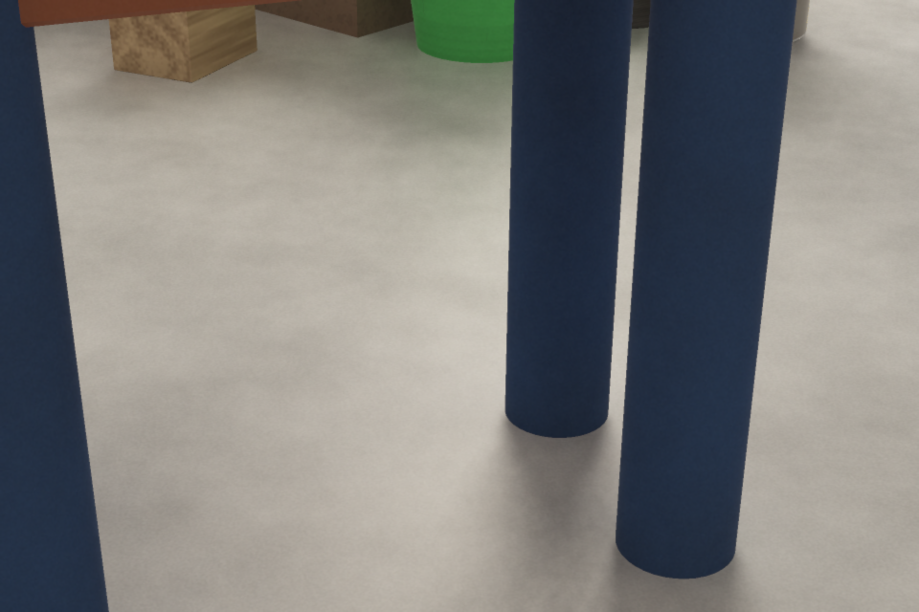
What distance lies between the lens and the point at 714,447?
31.5cm

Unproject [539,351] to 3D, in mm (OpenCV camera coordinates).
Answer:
(20, 12, 373)

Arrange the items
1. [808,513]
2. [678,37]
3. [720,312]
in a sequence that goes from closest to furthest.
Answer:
[678,37] < [720,312] < [808,513]

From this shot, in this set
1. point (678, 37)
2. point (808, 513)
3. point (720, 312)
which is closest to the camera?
point (678, 37)

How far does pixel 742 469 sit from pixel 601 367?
6.3cm

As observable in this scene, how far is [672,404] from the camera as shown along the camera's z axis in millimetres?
311

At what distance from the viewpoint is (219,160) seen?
56.0 centimetres

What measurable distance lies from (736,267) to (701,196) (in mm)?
18

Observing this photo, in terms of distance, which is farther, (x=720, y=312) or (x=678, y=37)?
(x=720, y=312)

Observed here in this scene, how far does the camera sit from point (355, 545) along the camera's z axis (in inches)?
13.40

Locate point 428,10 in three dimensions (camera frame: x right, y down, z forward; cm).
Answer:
(-1.4, -13.5, 66.7)

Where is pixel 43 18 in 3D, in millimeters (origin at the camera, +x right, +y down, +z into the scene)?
(-65, -45, 229)

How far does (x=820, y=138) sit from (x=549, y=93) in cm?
27.4

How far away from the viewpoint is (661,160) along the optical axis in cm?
29.0

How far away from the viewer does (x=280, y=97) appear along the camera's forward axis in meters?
0.626

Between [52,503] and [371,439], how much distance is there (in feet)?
0.431

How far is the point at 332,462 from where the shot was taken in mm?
372

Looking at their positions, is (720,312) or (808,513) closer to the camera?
(720,312)

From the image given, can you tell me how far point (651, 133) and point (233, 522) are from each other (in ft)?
0.454

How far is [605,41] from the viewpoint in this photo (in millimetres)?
336

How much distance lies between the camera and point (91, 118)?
601 mm

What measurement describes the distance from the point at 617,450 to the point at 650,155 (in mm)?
108
